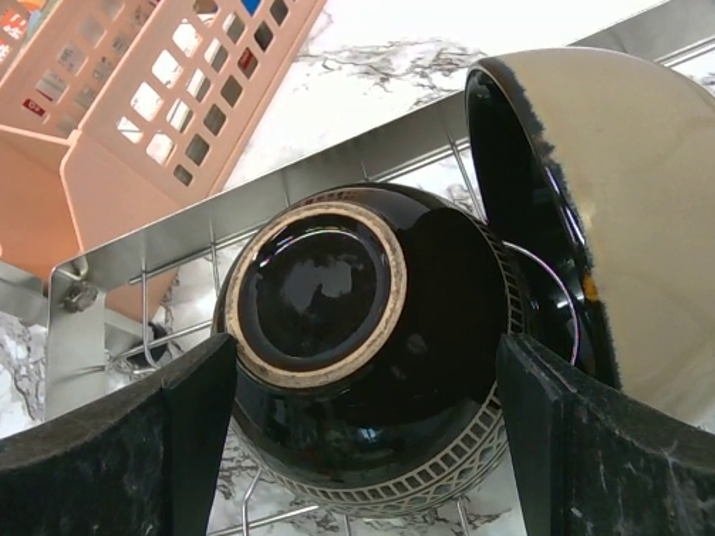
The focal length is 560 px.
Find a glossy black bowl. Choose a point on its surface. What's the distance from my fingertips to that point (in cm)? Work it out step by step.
Where the fingertips would meet: pixel (367, 344), depth ≈ 14.9 cm
Glossy black bowl: pixel (370, 304), depth ≈ 13.8 cm
Ahead = object depth − fingertip depth = 13.8 − 14.9 = -1.1 cm
Right of the fingertips ≈ 0.1 cm
Down from the fingertips ≈ -1.1 cm
Distance = √(ahead² + right² + down²) = √((-1.1)² + 0.1² + (-1.1)²) = 1.6 cm
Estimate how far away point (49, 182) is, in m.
0.320
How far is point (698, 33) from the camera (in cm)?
20.6
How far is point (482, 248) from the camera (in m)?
0.153
